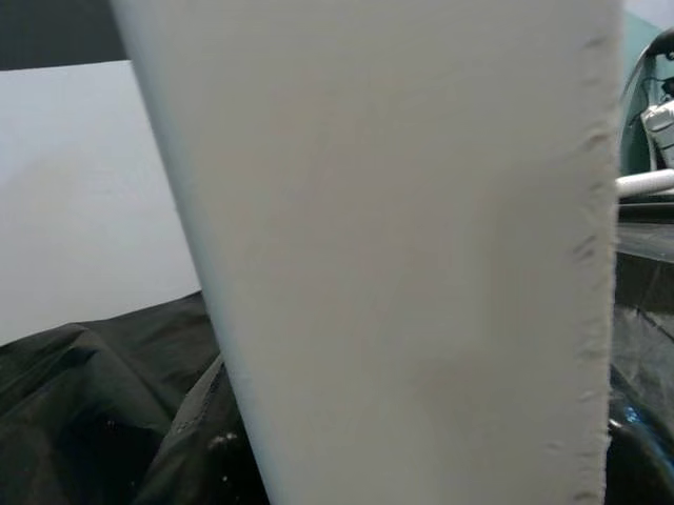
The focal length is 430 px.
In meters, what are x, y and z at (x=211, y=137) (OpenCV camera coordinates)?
(-0.015, -0.013, 0.048)

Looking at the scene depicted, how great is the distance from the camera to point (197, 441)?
60mm

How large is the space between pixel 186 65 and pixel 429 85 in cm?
2.7

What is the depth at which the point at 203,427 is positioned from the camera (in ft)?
0.202

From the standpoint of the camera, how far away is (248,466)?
0.207 ft

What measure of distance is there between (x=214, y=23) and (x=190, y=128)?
0.038ft

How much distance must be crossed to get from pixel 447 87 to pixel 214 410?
0.181 ft

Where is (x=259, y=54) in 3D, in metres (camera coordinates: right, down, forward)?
(-0.009, -0.022, 0.046)

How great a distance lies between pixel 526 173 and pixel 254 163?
0.032 m

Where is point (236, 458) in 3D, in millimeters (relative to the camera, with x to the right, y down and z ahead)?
(-16, 30, 62)

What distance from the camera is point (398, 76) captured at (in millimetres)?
47

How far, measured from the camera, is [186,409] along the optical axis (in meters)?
0.066

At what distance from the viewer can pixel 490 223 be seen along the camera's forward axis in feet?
0.174

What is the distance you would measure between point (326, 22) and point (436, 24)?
12mm

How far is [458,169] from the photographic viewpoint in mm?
50

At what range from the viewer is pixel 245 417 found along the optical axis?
0.190ft

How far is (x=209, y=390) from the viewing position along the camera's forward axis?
0.067 meters
